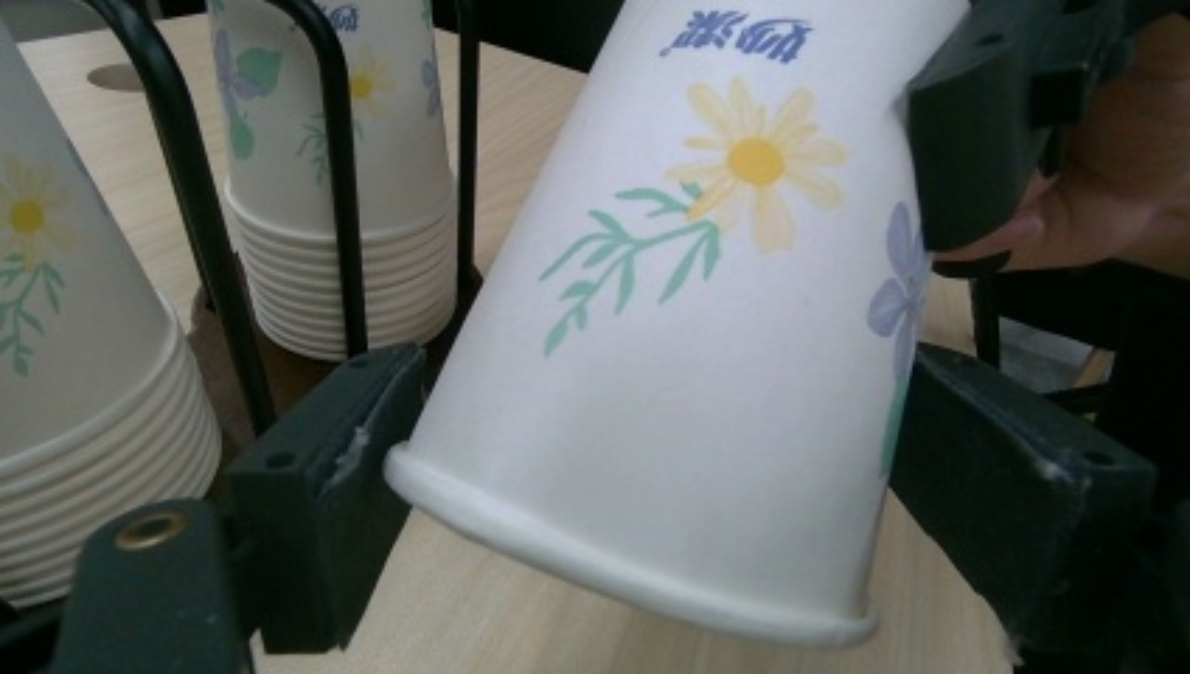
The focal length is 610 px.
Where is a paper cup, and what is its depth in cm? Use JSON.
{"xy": [655, 436], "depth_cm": 6.2}
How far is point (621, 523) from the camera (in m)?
0.06
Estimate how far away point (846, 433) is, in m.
0.07
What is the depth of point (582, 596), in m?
0.17
